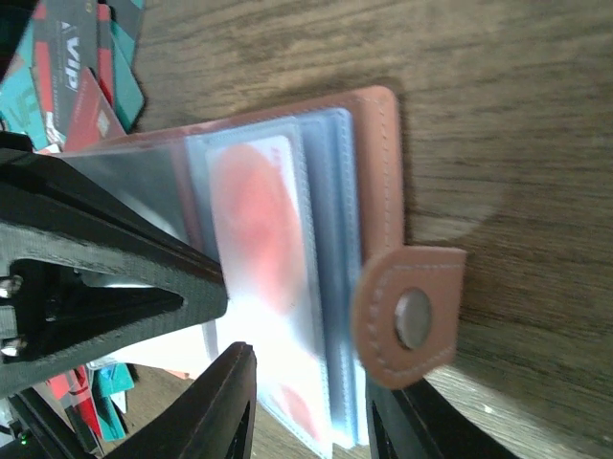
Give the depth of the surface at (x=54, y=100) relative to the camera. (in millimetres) roughly 206 mm
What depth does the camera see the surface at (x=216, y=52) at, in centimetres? roughly 12.4 cm
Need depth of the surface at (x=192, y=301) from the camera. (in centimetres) roughly 12.5 cm
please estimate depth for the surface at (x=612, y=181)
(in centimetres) roughly 6.8 cm
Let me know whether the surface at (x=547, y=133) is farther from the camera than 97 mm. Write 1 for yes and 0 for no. 0
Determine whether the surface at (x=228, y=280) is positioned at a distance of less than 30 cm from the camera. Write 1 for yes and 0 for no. 1
